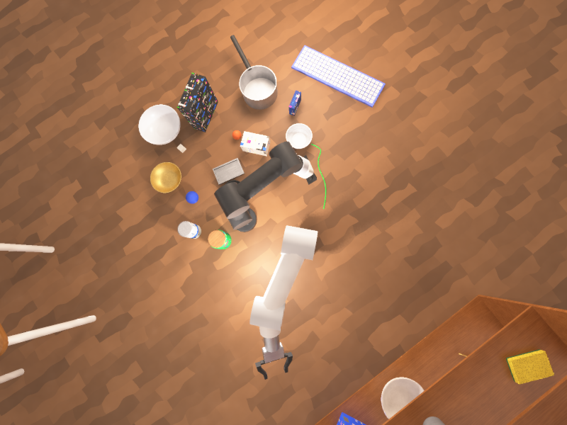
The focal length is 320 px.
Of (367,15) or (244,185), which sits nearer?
(244,185)

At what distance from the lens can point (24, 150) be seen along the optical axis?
1.574 meters

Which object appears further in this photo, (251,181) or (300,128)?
(300,128)

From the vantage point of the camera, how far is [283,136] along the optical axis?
4.955 feet

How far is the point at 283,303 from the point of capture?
101.4 cm

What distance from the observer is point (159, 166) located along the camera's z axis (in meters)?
1.487

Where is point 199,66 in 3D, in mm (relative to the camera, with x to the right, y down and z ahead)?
(-415, -722, 1591)

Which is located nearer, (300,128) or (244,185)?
(244,185)

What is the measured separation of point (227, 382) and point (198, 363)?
0.147 meters

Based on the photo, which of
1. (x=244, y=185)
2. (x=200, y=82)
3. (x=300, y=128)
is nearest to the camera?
(x=244, y=185)

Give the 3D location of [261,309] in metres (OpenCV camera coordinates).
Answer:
(-0.069, 0.301, 0.996)

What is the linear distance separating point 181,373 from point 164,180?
85.6 centimetres

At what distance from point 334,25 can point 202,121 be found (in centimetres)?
80.6

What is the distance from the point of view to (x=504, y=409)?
99.0cm

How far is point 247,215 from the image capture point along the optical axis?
1.266 m

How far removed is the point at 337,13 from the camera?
1594mm

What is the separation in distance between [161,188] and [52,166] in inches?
22.19

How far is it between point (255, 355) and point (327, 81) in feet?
4.196

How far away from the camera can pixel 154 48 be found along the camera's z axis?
1621 mm

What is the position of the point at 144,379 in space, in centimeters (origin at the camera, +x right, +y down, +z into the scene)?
(-59.5, 71.3, 137.6)

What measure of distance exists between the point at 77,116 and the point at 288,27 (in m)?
1.129

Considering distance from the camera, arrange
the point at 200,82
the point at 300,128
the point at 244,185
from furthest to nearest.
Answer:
the point at 300,128 > the point at 200,82 > the point at 244,185

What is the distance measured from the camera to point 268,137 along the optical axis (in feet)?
4.741
